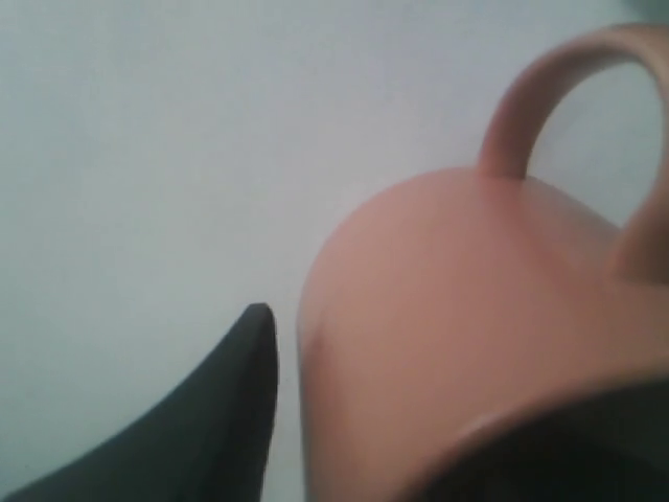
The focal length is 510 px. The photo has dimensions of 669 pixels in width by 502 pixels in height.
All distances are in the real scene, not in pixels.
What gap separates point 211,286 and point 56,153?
2.00 inches

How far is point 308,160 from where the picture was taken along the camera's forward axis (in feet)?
0.436

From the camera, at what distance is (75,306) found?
140 mm

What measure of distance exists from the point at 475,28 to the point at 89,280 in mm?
118

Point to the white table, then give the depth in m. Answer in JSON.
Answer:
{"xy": [157, 124], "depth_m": 0.130}

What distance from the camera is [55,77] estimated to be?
126mm

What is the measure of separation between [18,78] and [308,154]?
0.236ft

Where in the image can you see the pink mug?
(460, 314)

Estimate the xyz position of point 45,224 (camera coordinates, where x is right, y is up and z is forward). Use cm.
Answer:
(-7.4, 0.1, 13.4)

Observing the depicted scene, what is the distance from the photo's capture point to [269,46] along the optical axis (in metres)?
0.127

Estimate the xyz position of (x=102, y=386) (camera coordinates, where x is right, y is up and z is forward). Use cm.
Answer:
(-6.5, -4.4, 14.6)

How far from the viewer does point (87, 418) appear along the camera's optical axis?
0.485 ft

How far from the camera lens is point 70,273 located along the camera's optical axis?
0.453 feet

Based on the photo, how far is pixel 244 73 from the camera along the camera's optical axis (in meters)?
0.128

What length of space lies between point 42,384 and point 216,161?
8.1 centimetres

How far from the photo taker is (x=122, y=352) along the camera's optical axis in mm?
144
